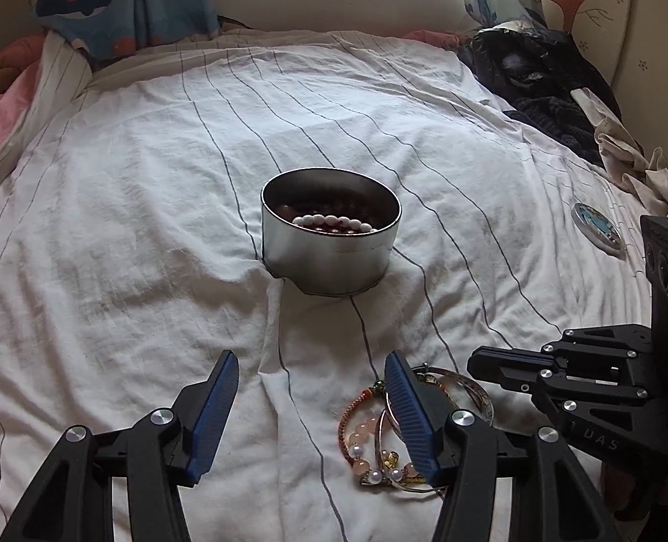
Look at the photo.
### distance camera pixel 524,406
[millimeters]
164 mm

### how much farther is pixel 246,201 compared to pixel 377,406
[millimeters]
105 mm

### Need depth of pixel 220,215 from the camera. [millimeters]
231 mm

### Tell me how far into the scene pixel 569,318 sits, measured from the camera. [millimeters]
217 mm

